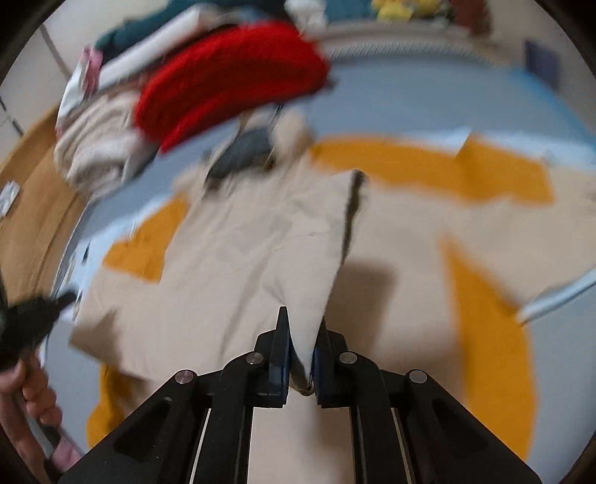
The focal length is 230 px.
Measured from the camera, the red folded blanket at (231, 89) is 18 in away.
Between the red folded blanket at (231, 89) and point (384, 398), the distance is 26 in.
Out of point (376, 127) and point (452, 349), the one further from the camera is point (376, 127).
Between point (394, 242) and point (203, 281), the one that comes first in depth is point (394, 242).
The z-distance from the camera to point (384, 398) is 2 in.
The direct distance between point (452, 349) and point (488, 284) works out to 3 in.
